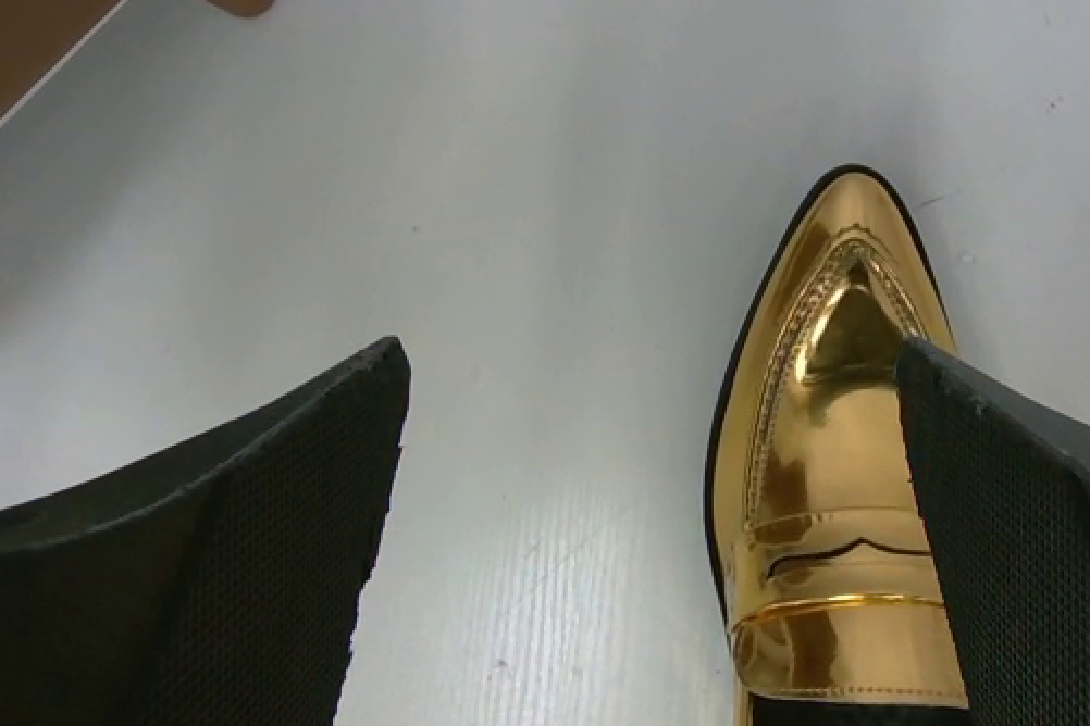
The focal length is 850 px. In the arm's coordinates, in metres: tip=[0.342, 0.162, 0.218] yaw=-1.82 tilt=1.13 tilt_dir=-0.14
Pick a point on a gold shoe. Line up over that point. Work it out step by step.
Gold shoe: at (836, 435)
Where the gripper would land: (757, 407)
Error right in the picture ≈ 0.027 m
Error up in the picture ≈ -0.011 m
Picture right, in the arm's axes = (cos(yaw), sin(yaw)) = (cos(-1.82), sin(-1.82)) = (-0.247, -0.969)
Picture up, in the arm's axes = (-sin(yaw), cos(yaw)) = (0.969, -0.247)
Move = error right × picture right + error up × picture up = 0.027 × (-0.247, -0.969) + (-0.011) × (0.969, -0.247) = (-0.017, -0.023) m
New position = tip + move = (0.342, 0.162) + (-0.017, -0.023) = (0.325, 0.139) m
Distance to move = √((-0.017)² + (-0.023)²) = 0.029 m
Lined up already (within 0.02 m)? 0.029 ≥ 0.02, so no
